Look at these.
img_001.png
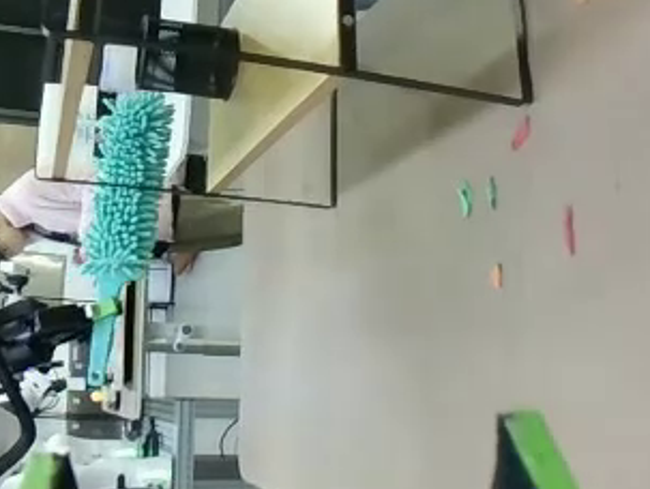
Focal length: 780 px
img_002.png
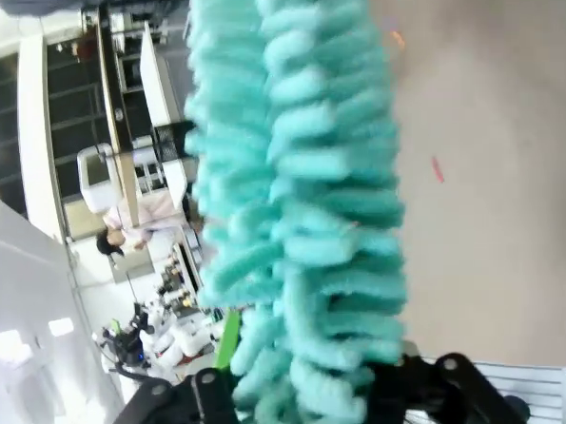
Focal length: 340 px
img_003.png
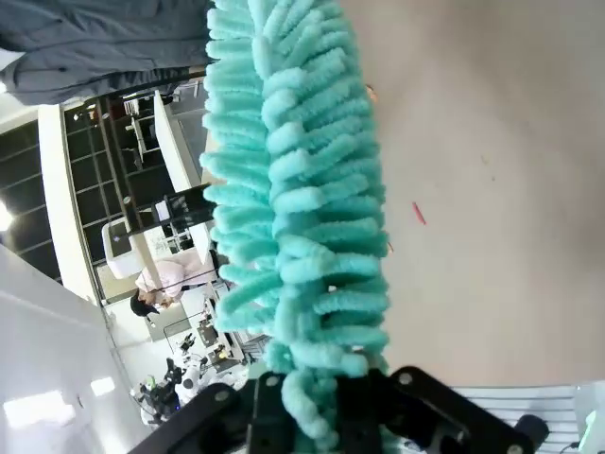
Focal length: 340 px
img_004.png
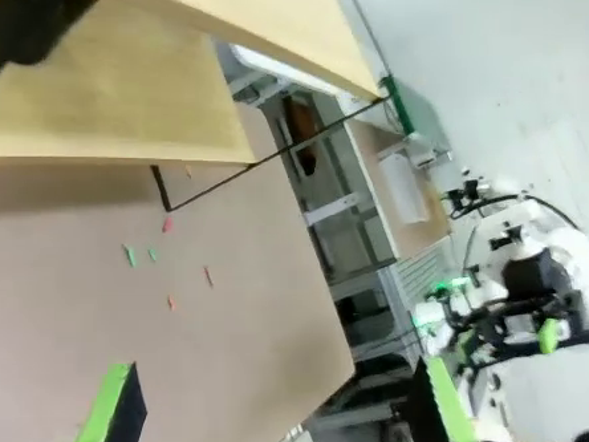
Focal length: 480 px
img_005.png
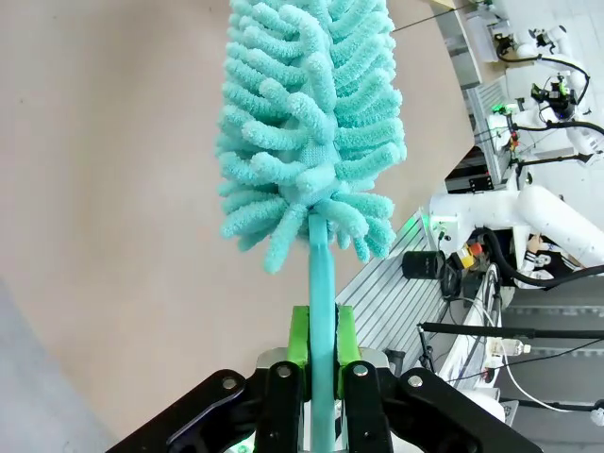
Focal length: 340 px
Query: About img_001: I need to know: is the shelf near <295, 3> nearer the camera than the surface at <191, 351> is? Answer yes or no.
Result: Yes
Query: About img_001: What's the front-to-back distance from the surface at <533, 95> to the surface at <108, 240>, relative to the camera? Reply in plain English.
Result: Estimated 422 millimetres.
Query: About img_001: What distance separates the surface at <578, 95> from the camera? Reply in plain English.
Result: Roughly 525 millimetres.
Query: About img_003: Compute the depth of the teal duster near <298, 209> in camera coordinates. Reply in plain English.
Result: 109 millimetres from the camera.
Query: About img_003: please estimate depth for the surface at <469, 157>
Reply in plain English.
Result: 342 millimetres or so.
